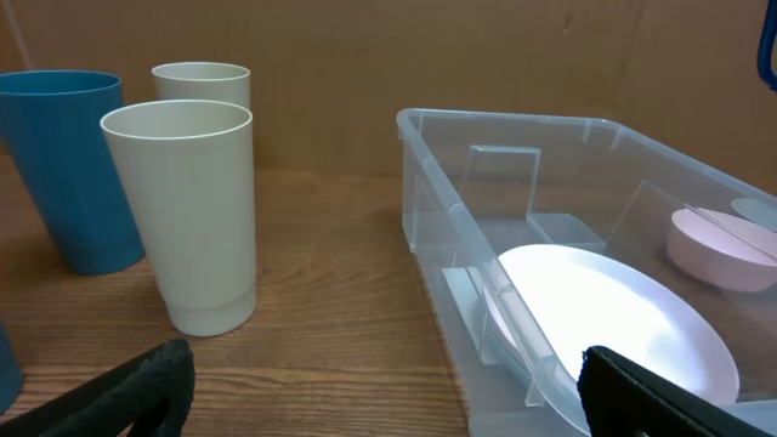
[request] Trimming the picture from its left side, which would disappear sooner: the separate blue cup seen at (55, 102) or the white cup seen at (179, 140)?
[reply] the separate blue cup
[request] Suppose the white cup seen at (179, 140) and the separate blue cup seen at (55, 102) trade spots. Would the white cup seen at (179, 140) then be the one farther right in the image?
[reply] no
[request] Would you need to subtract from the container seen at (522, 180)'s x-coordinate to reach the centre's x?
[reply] yes
